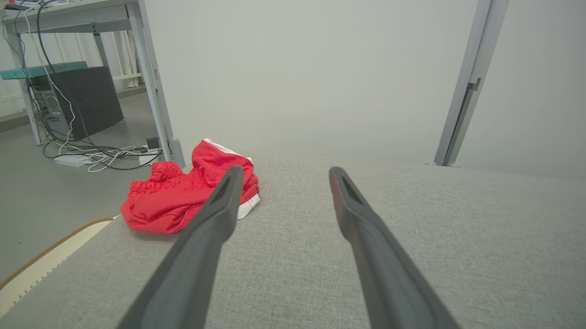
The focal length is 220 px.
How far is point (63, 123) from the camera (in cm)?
139.4
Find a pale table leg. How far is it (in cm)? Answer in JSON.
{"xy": [151, 82], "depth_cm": 88.1}
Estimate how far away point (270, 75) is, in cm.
72.3
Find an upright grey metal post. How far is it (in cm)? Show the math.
Position in the image: (462, 91)
Edge pixels: (457, 78), (482, 85)
Span in the image = sqrt((482 - 457)^2 + (85 - 78)^2) = 26 px
Actual span: about 7.2 cm
Depth = focal length * actual span / span in the image = 220 * 7.2 / 26 = 60.9 cm
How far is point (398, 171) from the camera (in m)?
0.41
